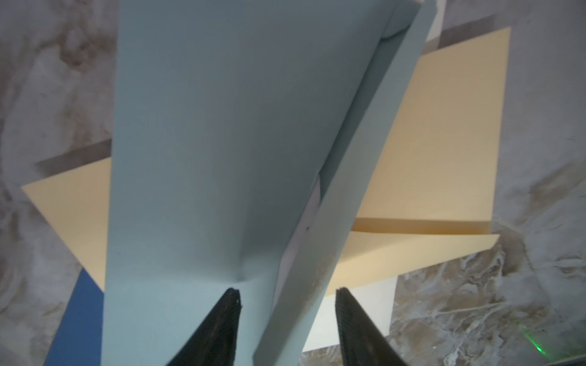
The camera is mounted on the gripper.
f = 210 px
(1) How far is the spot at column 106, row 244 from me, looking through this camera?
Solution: 9.6 cm
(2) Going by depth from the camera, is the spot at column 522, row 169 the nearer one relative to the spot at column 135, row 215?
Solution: no
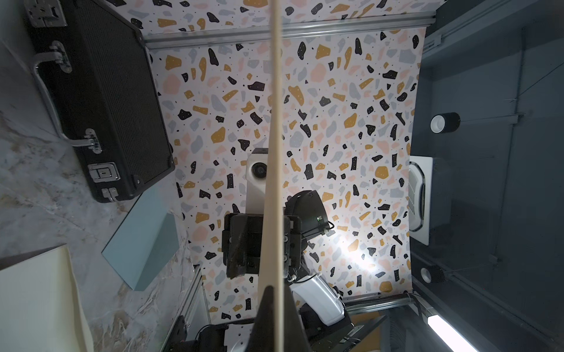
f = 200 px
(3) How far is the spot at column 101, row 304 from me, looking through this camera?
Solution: 31.4 cm
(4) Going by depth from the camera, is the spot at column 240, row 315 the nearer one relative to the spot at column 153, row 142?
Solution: no
